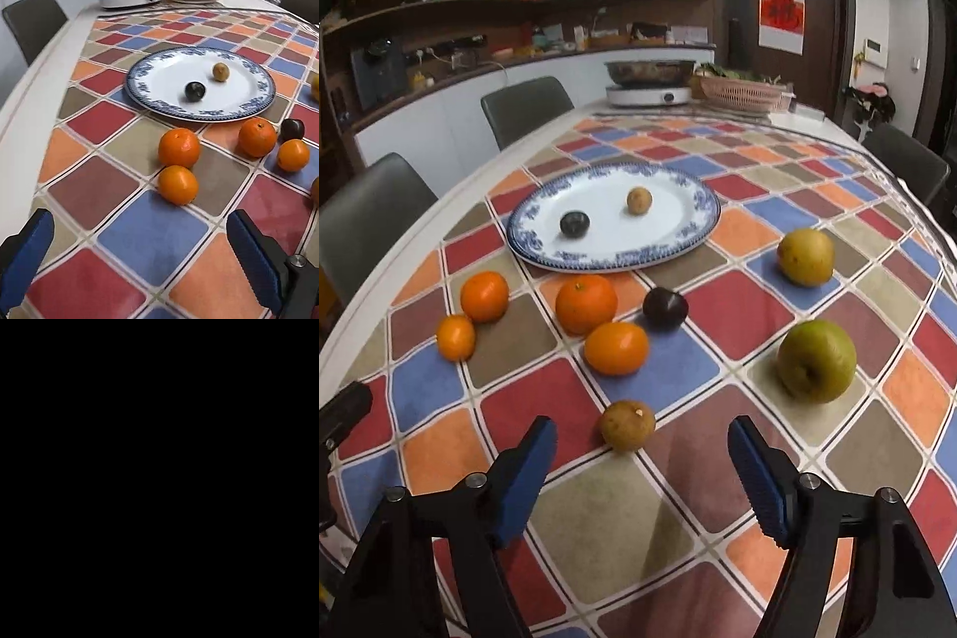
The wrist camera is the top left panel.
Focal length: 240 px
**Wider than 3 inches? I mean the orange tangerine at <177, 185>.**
Nope.

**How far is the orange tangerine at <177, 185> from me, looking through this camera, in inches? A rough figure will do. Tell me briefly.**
The camera is separated from the orange tangerine at <177, 185> by 7 inches.

